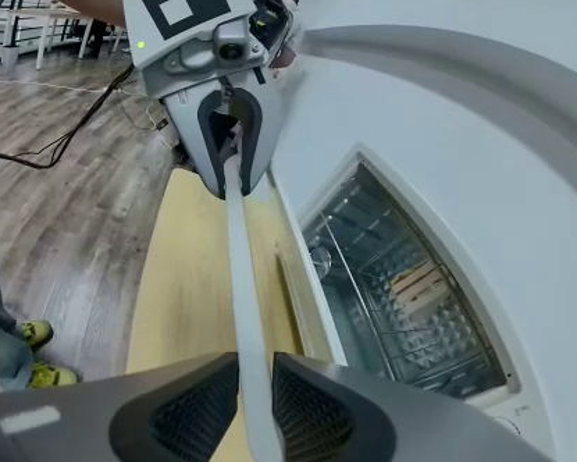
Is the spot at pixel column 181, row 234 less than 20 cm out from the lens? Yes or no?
no
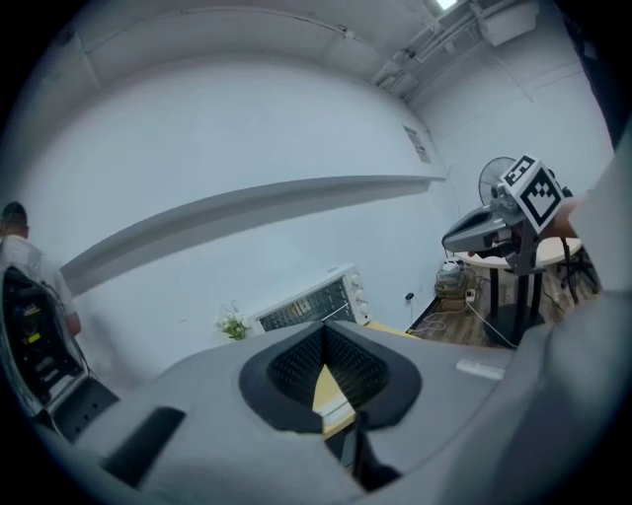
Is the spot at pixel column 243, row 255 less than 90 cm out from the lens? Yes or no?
yes
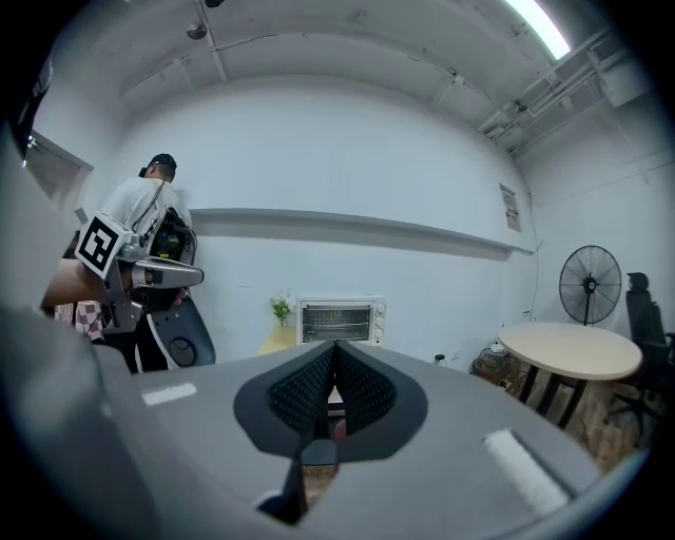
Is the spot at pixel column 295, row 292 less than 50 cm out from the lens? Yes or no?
no
